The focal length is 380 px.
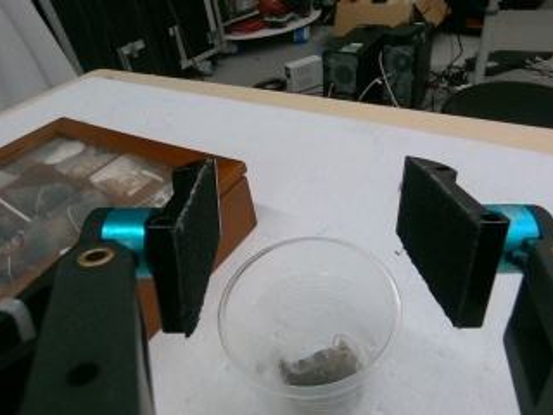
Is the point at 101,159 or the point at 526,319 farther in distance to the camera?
the point at 101,159

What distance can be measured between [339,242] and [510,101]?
0.91m

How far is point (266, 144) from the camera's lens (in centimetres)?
42.2

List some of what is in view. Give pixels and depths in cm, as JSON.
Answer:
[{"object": "plastic cup", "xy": [310, 325], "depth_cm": 18.7}]

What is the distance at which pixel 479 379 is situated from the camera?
200 mm

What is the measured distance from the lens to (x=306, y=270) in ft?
0.58

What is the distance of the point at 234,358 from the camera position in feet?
0.44

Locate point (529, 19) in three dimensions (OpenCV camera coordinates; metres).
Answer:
(0.942, -0.698, 1.377)

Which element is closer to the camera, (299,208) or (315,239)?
(315,239)

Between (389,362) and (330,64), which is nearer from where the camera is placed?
(389,362)

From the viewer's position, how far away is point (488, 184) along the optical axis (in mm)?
319

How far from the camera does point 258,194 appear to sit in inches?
13.93

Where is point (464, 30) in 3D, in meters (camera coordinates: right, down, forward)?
(1.222, -1.155, 2.420)

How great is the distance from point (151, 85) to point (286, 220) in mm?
444

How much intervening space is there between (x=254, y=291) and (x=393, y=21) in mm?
2416

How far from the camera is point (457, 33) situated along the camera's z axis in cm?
242.4

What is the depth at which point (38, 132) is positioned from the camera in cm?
39.0

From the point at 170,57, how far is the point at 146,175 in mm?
2115
